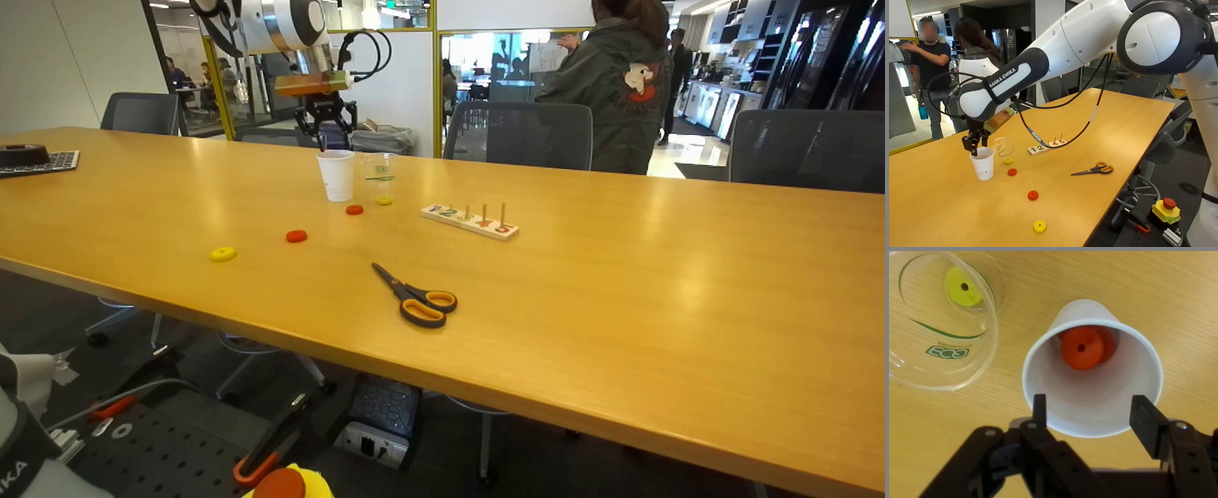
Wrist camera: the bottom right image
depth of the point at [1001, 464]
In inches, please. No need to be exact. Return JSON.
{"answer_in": 4}
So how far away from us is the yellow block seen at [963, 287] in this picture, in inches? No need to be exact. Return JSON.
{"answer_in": 10}
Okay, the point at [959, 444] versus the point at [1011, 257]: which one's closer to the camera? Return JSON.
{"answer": "point at [1011, 257]"}
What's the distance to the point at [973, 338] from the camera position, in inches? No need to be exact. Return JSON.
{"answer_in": 9}
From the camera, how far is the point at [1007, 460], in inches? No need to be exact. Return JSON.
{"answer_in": 4}
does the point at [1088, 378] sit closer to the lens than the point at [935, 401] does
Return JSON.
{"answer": true}
